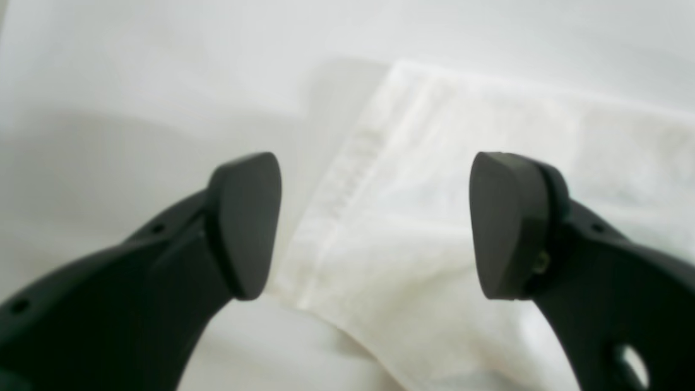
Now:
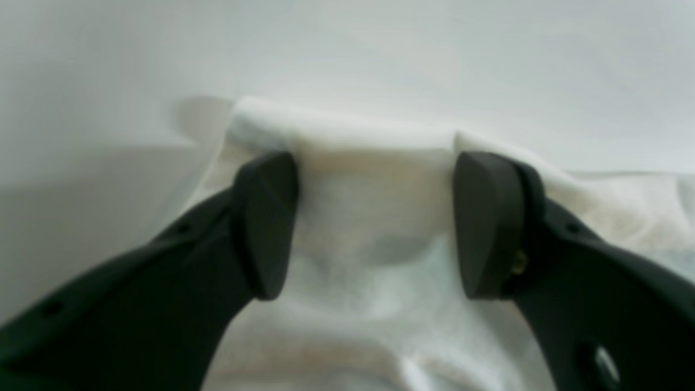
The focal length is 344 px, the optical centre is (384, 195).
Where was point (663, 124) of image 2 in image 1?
out of view
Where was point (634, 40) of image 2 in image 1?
out of view
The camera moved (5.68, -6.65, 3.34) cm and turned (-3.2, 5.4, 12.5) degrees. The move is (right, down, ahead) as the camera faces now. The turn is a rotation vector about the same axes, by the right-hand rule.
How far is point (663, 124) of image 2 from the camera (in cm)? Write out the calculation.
Match in image 1: out of view, so can't triangulate
Estimated depth ~ 12.6 cm
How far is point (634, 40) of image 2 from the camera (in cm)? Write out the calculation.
Match in image 1: out of view, so can't triangulate
Estimated depth ~ 12.3 cm
